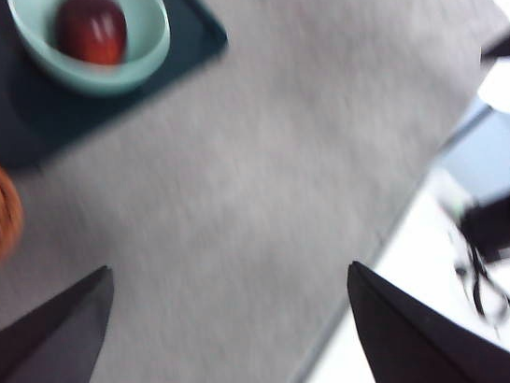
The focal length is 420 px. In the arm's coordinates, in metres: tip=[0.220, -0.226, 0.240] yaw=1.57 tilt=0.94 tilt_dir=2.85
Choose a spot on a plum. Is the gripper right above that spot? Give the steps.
Plum: pixel (92, 28)
Going straight down, the gripper lands at: (121, 362)
Offset right in the image: about -0.062 m
Offset up in the image: about 0.233 m
Image right, in the arm's axes = (cos(yaw), sin(yaw)) = (cos(1.57), sin(1.57)) = (0.001, 1.000)
Image up, in the arm's axes = (-sin(yaw), cos(yaw)) = (-1.000, 0.001)
Move = offset right * image right + offset up * image up = -0.062 * (0.001, 1.000) + 0.233 * (-1.000, 0.001) = (-0.233, -0.062) m
New position = tip + move = (0.220, -0.226) + (-0.233, -0.062) = (-0.013, -0.288) m
Distance to move = sqrt((-0.233)^2 + (-0.062)^2) = 0.241 m
Lined up (within 0.02 m)? 0.241 >= 0.02, so no
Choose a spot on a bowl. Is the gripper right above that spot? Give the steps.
Bowl: pixel (147, 15)
Going straight down, the gripper lands at: (121, 362)
Offset right in the image: about -0.020 m (measured parallel to the ground, though from here the point appears right of the landing spot)
Offset up in the image: about 0.282 m
Image right, in the arm's axes = (cos(yaw), sin(yaw)) = (cos(1.57), sin(1.57)) = (0.001, 1.000)
Image up, in the arm's axes = (-sin(yaw), cos(yaw)) = (-1.000, 0.001)
Move = offset right * image right + offset up * image up = -0.020 * (0.001, 1.000) + 0.282 * (-1.000, 0.001) = (-0.282, -0.020) m
New position = tip + move = (0.220, -0.226) + (-0.282, -0.020) = (-0.062, -0.246) m
Distance to move = sqrt((-0.282)^2 + (-0.020)^2) = 0.283 m
Lined up (within 0.02 m)? 0.283 >= 0.02, so no
